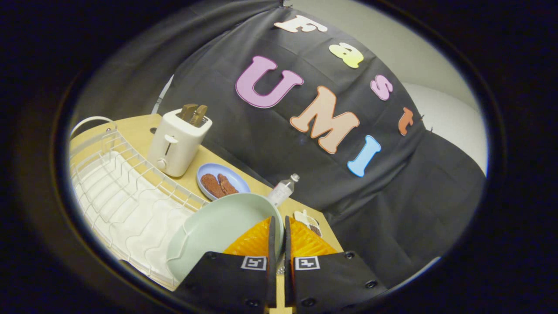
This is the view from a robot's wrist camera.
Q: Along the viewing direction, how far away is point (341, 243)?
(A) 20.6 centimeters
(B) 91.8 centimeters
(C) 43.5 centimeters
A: B
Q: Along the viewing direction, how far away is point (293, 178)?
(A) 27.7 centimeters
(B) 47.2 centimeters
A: B
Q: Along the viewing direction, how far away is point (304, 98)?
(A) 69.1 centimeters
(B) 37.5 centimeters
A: A
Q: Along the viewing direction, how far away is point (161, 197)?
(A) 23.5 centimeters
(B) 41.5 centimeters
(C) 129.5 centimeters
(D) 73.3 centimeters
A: A
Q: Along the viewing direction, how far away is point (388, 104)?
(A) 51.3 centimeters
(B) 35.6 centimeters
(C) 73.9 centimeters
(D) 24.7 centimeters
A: C
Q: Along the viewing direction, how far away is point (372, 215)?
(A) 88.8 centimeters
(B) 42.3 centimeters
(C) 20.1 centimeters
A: A
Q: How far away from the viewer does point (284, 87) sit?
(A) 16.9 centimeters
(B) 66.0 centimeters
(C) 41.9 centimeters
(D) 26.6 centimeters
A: B
